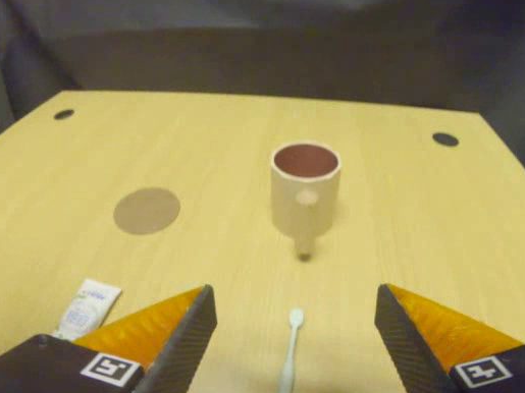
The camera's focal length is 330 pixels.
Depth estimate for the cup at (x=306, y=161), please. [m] 0.388 m
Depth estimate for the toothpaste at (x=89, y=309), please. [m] 0.231 m
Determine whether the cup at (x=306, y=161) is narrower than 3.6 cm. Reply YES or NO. NO
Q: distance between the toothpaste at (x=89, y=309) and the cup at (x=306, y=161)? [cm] 30.8 cm
